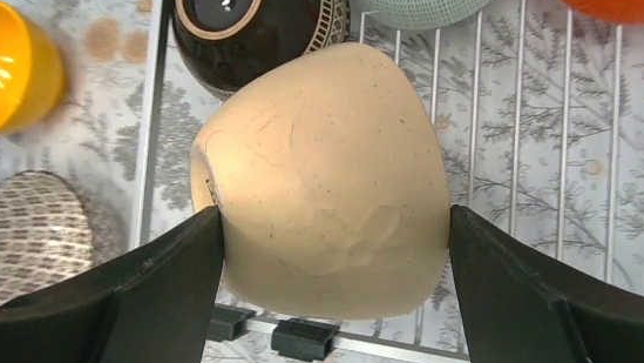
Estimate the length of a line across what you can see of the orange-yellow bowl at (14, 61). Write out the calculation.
Actual size ≈ 9.5 cm
Edges: (15, 9), (15, 130)
Apparent size = 130 − 9 = 121 px
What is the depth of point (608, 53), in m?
0.278
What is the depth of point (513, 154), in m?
0.289
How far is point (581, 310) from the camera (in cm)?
6.8
